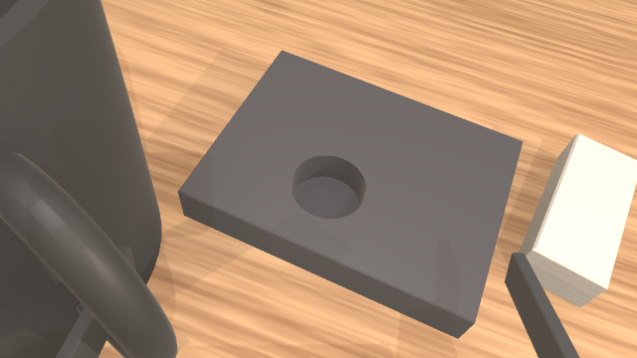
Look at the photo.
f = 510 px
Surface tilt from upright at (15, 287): 1°
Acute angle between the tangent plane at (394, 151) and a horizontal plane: 0°
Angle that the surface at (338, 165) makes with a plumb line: 0°
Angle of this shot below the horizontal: 56°
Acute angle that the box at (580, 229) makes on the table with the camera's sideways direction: 59°
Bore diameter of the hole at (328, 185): 3 cm
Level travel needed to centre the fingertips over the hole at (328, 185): 4 cm
